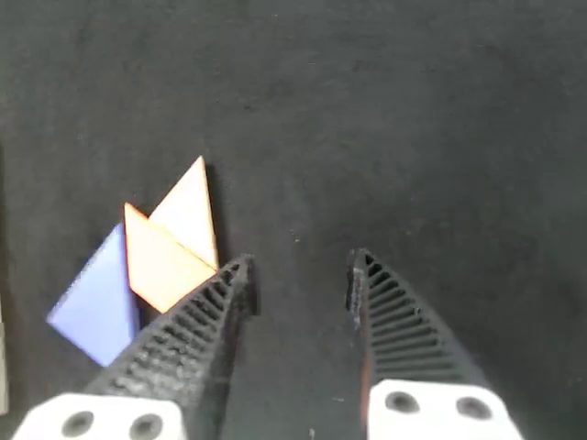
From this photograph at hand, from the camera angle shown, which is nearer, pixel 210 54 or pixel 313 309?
pixel 313 309

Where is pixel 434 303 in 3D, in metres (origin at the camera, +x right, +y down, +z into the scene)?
(0.058, 0.036, 0.167)

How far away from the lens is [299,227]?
177mm

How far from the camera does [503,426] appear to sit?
0.07 meters

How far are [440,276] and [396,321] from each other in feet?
0.25

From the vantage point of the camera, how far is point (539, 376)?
15.9 centimetres

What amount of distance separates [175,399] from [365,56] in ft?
0.55

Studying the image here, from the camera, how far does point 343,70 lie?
19.4 cm

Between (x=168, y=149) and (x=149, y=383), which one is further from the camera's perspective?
(x=168, y=149)

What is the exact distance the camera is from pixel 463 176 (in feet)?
0.59

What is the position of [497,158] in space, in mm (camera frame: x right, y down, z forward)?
(90, -24, 180)

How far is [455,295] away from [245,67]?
137 millimetres

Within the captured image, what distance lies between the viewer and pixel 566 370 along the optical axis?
0.522 ft

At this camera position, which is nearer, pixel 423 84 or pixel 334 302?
pixel 334 302

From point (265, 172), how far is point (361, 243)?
0.170 ft

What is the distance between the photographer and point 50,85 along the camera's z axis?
0.656 feet

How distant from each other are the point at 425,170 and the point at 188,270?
108 millimetres

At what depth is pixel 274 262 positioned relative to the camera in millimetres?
174

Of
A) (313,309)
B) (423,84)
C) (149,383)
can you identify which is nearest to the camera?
(149,383)

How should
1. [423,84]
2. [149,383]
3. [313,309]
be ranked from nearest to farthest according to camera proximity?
[149,383] < [313,309] < [423,84]

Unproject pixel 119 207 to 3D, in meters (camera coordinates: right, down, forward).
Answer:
(-0.074, -0.003, 0.183)

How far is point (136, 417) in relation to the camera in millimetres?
74

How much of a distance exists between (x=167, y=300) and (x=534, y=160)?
0.16 metres
